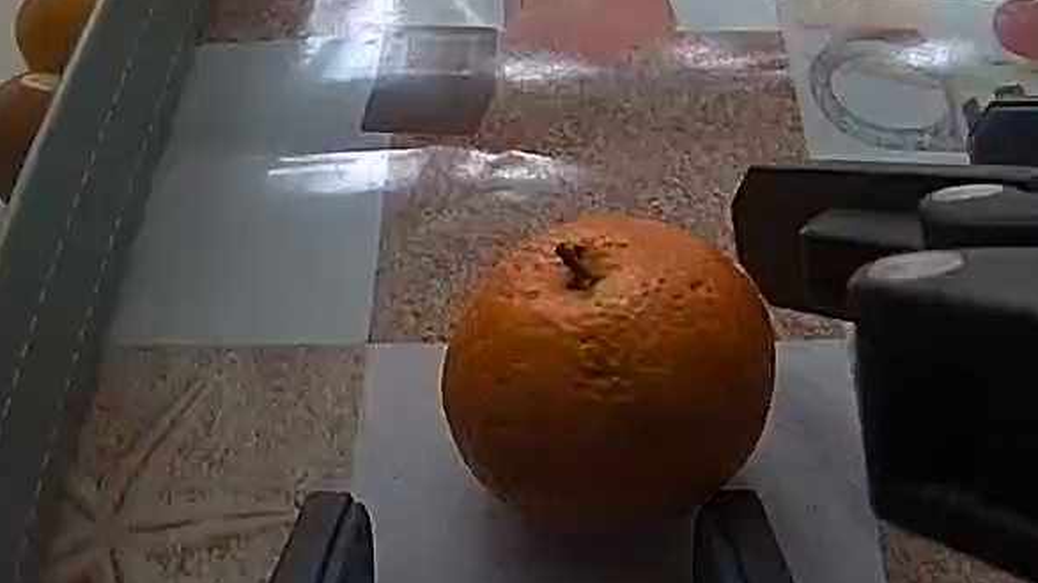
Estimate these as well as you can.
Query: is the orange @ (613, 355) thinner than 2 centimetres across
True or false?
Result: false
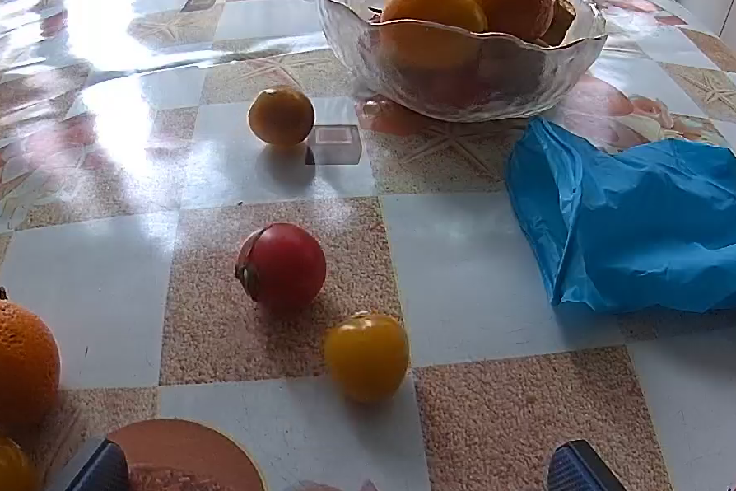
Query: is the small yellow fruit @ (365, 353) thinner than 4 centimetres across
True or false?
Result: true
